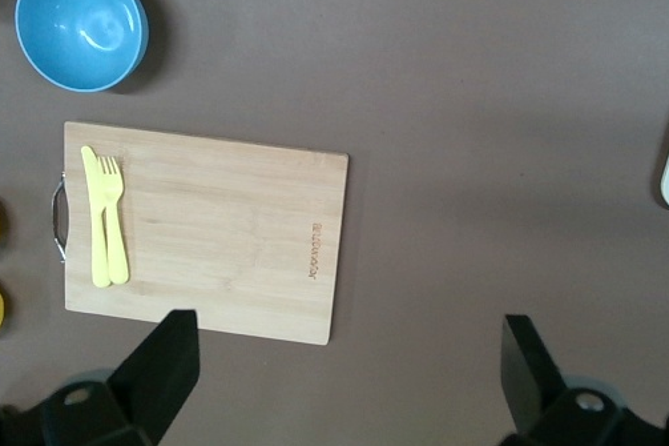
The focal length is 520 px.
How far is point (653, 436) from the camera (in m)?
0.102
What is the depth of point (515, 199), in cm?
60.3
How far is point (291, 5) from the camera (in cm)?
57.1
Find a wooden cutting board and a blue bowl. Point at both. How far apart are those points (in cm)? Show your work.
Wooden cutting board: pixel (233, 223), depth ≈ 60.6 cm
Blue bowl: pixel (81, 23), depth ≈ 56.5 cm
Offset in the image plane ≈ 27.5 cm
Depth offset = 60.6 - 56.5 = 4.1 cm
Total distance = sqrt(offset in the image plane^2 + depth offset^2) = sqrt(27.5^2 + 4.1^2) = 27.8 cm
